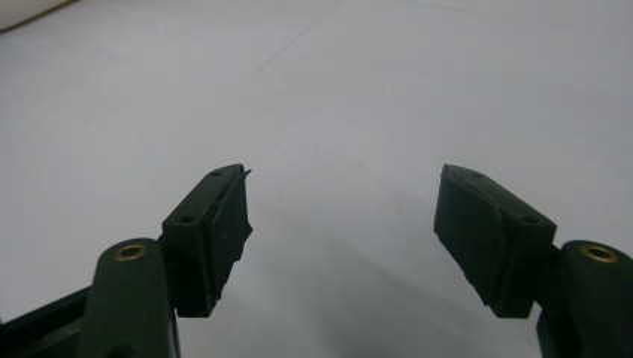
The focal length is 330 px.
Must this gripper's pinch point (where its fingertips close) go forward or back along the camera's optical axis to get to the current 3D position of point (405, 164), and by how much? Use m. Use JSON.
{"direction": "forward", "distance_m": 0.042}

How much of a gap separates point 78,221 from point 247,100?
0.108 meters

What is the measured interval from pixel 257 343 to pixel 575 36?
10.17 inches

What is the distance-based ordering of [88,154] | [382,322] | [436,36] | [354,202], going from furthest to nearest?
[436,36] > [88,154] > [354,202] > [382,322]

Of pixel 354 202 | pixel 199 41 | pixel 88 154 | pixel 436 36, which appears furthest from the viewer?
pixel 199 41

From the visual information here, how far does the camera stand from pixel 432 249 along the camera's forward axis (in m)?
0.126

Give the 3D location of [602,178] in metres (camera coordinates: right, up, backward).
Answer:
(0.123, 0.000, -0.139)

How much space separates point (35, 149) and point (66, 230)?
0.247 ft

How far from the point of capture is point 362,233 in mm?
133

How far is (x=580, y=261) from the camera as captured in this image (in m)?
0.062

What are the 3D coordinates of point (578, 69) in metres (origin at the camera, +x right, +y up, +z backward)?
(0.153, 0.064, -0.187)

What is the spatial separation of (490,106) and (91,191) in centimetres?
21.3

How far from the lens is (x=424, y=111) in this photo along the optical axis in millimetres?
177

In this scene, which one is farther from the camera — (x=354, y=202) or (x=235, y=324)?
(x=354, y=202)

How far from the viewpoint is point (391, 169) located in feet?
0.503

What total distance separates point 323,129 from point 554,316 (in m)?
0.133

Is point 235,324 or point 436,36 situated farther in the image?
point 436,36

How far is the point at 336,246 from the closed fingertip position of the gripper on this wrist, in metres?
0.028

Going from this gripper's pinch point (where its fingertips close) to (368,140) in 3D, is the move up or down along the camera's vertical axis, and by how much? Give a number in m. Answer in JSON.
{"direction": "up", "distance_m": 0.026}

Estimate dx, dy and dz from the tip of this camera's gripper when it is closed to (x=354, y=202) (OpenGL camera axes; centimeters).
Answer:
(0.8, -0.4, -3.1)

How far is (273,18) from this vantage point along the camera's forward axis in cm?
26.4

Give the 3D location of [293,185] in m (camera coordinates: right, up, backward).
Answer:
(-0.011, -0.003, -0.153)

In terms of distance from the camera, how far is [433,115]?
0.174 meters

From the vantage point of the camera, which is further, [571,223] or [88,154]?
[88,154]

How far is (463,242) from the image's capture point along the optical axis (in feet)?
0.285

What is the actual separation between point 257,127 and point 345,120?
4.9 cm

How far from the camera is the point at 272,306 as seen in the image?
0.118 m
